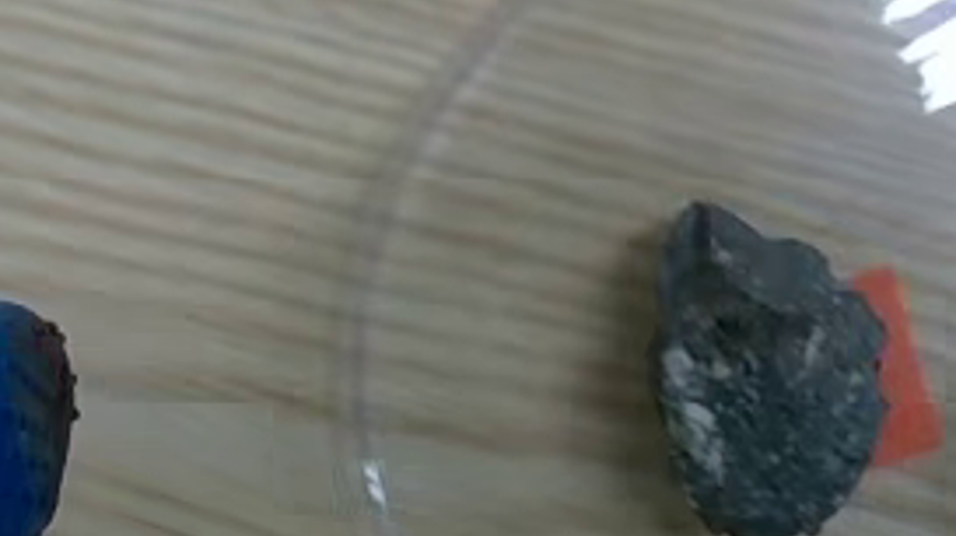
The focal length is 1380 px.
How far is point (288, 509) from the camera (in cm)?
14.3
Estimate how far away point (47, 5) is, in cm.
14.1
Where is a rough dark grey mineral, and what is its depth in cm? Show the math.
Location: (768, 376)
Edges: (656, 374), (877, 374)
Apparent size = 877 - 656 = 221 px
Real size ≈ 1.9 cm
Distance from the camera = focal length * real size / apparent size = 1380 * 1.9 / 221 = 11.9 cm
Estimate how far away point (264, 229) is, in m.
0.141
